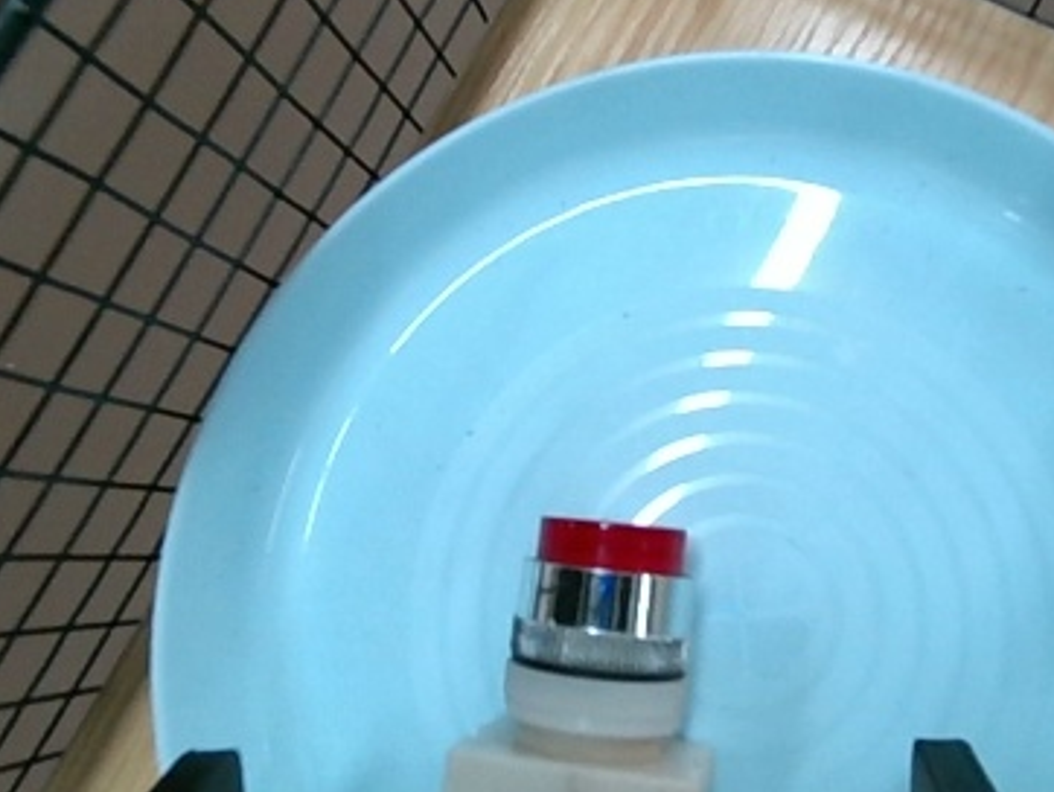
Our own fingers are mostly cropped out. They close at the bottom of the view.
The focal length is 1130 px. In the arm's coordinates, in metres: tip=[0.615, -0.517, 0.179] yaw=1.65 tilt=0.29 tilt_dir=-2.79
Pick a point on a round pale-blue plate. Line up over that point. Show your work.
Round pale-blue plate: at (1026, 449)
Going straight down, the gripper lands at: (584, 771)
Offset right in the picture ≈ 0.070 m
Offset up in the picture ≈ 0.047 m
Picture right, in the arm's axes = (cos(yaw), sin(yaw)) = (cos(1.65), sin(1.65)) = (-0.079, 0.997)
Picture up, in the arm's axes = (-sin(yaw), cos(yaw)) = (-0.997, -0.079)
Move = offset right × picture right + offset up × picture up = 0.070 × (-0.079, 0.997) + 0.047 × (-0.997, -0.079) = (-0.052, 0.066) m
New position = tip + move = (0.615, -0.517) + (-0.052, 0.066) = (0.563, -0.451) m
Length of the move = √((-0.052)² + 0.066²) = 0.084 m
Lined up to begin with (within 0.02 m)? 0.084 ≥ 0.02, so no
